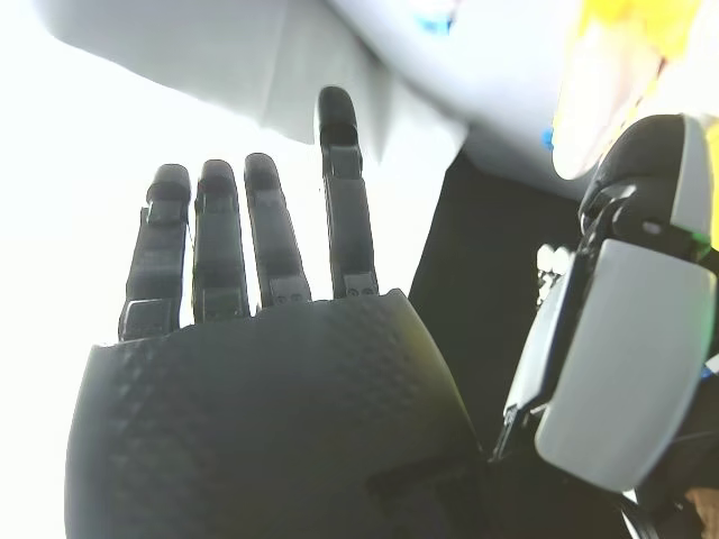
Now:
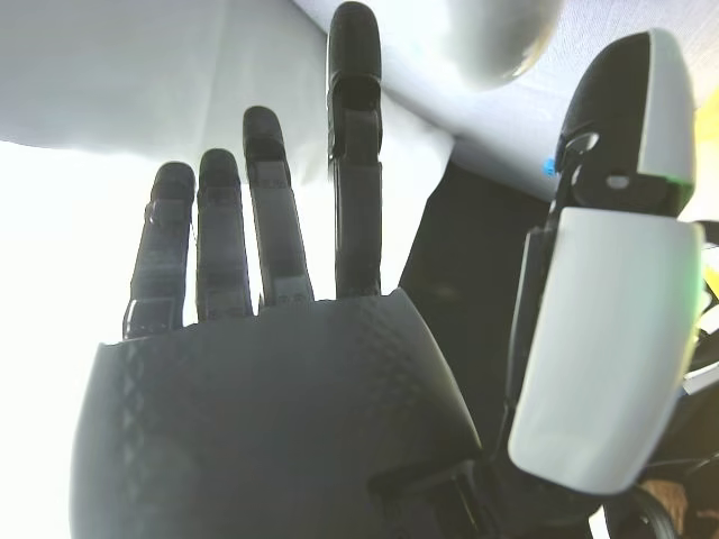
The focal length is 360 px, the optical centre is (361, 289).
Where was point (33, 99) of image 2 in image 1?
[156, 66]
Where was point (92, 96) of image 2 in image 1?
[192, 69]
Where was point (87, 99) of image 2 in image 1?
[188, 71]
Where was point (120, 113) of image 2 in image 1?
[208, 84]
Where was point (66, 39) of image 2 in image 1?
[181, 29]
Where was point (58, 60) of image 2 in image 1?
[174, 42]
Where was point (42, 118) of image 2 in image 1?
[160, 80]
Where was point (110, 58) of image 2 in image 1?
[205, 45]
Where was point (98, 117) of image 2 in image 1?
[194, 84]
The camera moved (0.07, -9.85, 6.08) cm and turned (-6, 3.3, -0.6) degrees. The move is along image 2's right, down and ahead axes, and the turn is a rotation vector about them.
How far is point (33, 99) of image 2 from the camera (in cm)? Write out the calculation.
Match in image 1: (156, 66)
Lens distortion: too large to triangulate
Depth by eye: about 17.0 cm
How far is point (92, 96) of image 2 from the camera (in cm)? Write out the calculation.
Match in image 1: (192, 69)
Lens distortion: too large to triangulate
Depth by eye: about 18.9 cm
